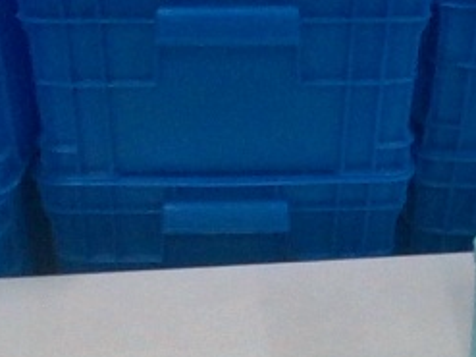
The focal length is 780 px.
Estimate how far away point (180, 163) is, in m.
0.627
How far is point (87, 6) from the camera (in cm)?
55.8
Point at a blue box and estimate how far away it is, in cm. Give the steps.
Pixel: (243, 72)
Edge pixels: (29, 44), (420, 36)
Apparent span = √((420 - 29)² + (44 - 36)²) = 391 px
Physical span ≈ 29.2 cm
Distance = focal length × physical span / apparent span = 780 × 29.2 / 391 = 58.3 cm
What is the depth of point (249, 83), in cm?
59.5
